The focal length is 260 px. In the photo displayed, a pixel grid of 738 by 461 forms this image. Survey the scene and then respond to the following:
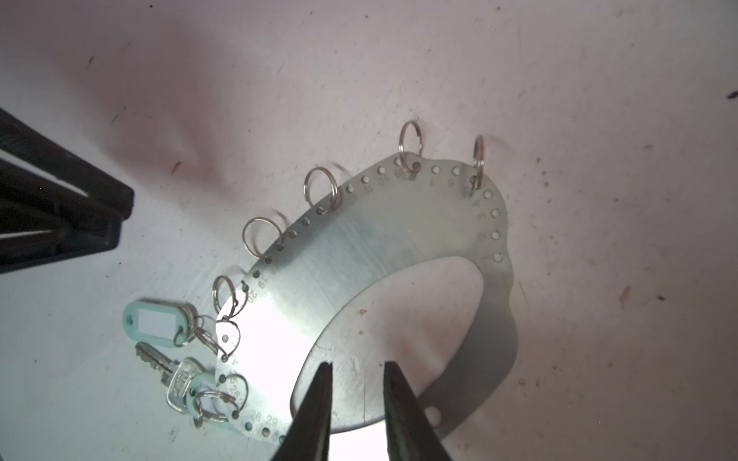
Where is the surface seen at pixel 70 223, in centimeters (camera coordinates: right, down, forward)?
(-10.0, -0.2, 9.1)

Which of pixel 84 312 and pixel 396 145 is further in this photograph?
pixel 84 312

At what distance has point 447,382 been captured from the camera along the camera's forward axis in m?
0.12

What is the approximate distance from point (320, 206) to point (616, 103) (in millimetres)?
148

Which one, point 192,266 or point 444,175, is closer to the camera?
point 444,175

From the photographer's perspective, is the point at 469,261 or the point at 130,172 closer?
the point at 469,261

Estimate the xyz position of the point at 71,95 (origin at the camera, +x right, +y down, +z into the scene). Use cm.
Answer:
(-21.7, -9.8, 19.8)

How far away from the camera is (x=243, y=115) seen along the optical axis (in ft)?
0.53

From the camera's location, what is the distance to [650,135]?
114 millimetres

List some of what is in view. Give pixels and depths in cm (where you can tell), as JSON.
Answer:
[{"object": "desk", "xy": [119, 398], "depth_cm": 15.6}, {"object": "keyring", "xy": [334, 187]}]

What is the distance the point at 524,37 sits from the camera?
0.13 m

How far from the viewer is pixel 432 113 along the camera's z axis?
0.14 m

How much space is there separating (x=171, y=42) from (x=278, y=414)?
23.8cm

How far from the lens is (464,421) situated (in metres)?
0.12

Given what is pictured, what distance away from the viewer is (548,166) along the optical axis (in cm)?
12.1

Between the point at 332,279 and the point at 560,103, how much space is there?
138 mm

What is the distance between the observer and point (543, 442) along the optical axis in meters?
0.11

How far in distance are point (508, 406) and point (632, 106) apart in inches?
5.46
